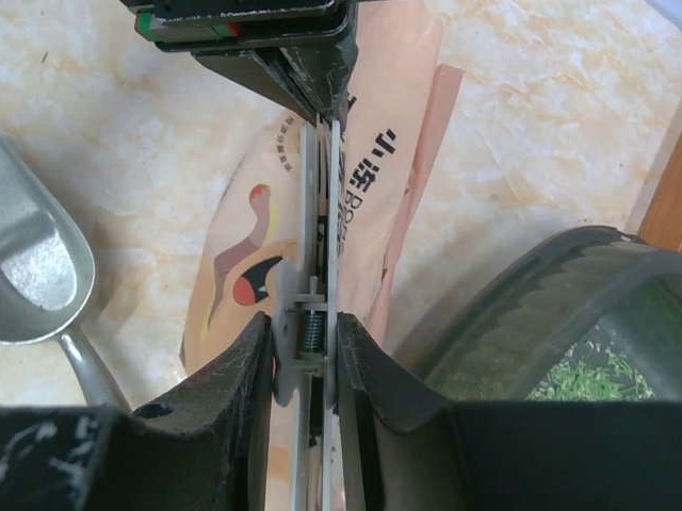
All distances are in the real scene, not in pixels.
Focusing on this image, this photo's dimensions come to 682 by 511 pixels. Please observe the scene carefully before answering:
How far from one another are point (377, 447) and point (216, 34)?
0.11 metres

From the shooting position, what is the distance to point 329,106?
0.16 m

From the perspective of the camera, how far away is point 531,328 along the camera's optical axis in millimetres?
263

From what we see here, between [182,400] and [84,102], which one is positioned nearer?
[182,400]

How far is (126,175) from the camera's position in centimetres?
32.1

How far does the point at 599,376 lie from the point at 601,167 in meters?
0.18

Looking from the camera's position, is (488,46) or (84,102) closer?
(84,102)

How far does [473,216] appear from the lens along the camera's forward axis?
1.241ft

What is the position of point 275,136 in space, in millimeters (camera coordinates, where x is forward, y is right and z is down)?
(242, -35, -62)

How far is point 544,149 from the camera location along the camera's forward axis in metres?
0.40

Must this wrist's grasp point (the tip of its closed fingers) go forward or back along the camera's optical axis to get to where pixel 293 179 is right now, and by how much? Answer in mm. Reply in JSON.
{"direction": "forward", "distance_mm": 88}

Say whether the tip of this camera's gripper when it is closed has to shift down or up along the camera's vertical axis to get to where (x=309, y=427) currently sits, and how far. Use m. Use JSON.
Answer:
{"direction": "down", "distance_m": 0.032}

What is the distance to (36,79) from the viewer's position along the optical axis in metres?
0.32

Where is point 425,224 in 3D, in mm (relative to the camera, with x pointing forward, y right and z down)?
(368, 67, -25)

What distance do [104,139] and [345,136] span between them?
0.19 metres

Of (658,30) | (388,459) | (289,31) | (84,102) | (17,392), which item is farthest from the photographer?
(658,30)

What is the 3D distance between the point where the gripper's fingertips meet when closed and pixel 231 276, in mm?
108

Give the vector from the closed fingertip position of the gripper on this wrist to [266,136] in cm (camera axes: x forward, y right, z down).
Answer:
(9.5, -2.9, -8.5)

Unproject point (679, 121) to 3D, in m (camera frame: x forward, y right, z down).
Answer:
(0.440, 0.317, -0.125)

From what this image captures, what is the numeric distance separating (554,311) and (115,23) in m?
0.36

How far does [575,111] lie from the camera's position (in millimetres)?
416

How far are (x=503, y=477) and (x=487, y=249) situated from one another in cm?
36.2

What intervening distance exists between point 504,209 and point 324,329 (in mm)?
290

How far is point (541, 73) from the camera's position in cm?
41.3

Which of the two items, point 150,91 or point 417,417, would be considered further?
point 150,91

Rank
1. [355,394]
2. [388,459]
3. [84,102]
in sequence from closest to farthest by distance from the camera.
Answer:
[388,459] < [355,394] < [84,102]

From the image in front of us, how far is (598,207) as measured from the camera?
1.337 feet
